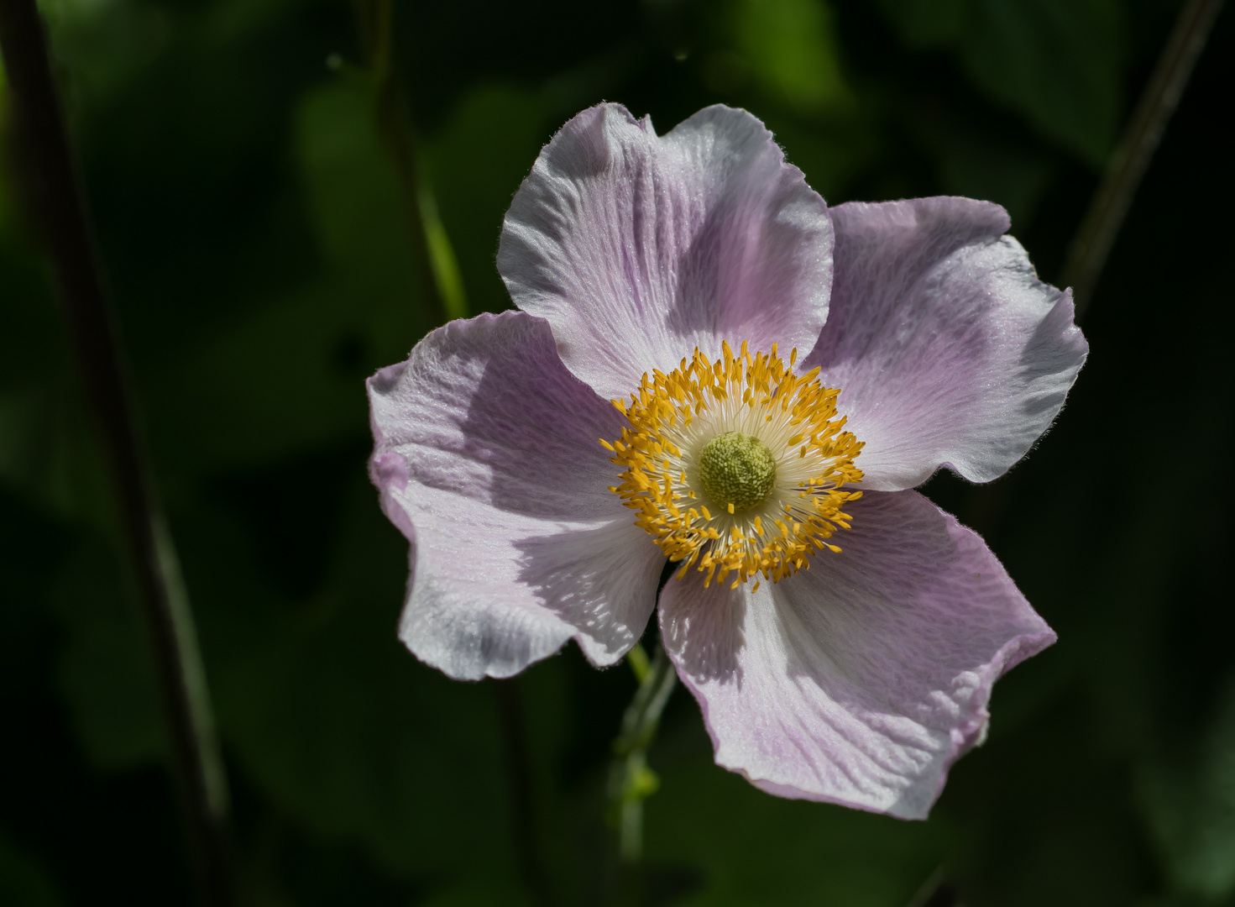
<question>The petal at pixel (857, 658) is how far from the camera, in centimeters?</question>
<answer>15.3 centimeters</answer>
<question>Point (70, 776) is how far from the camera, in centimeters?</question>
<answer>23.9 centimeters</answer>
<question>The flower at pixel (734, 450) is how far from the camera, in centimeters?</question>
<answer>16.3 centimeters</answer>
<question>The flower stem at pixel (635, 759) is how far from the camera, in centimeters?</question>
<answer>16.6 centimeters</answer>
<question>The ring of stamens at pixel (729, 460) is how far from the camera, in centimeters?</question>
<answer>16.2 centimeters</answer>
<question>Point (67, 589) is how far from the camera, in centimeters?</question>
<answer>22.9 centimeters</answer>
